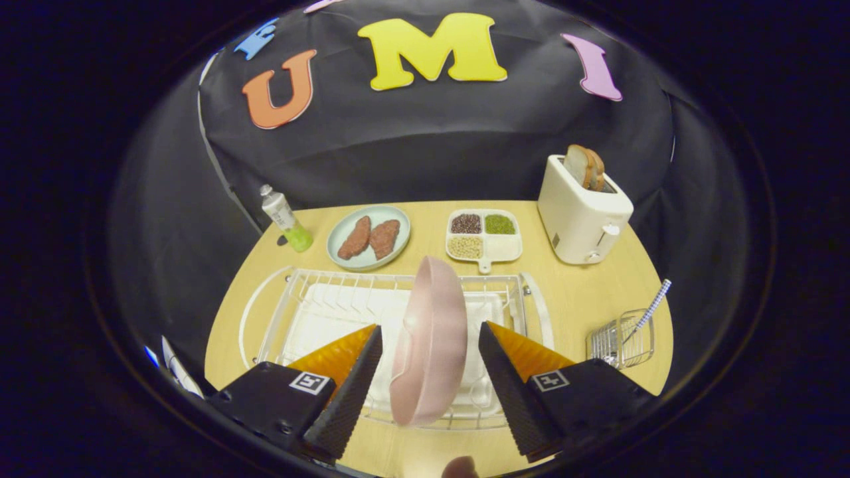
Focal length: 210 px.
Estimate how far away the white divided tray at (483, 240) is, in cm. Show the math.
Real size: about 16.8 cm
Opposite edges: (445, 241), (522, 241)
Size in pixels = 522 - 445 = 77 px
Distance from the camera = focal length * real size / size in pixels = 210 * 16.8 / 77 = 45.8 cm
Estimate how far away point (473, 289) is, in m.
0.357
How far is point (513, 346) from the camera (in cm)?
10.5
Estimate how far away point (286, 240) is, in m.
0.546
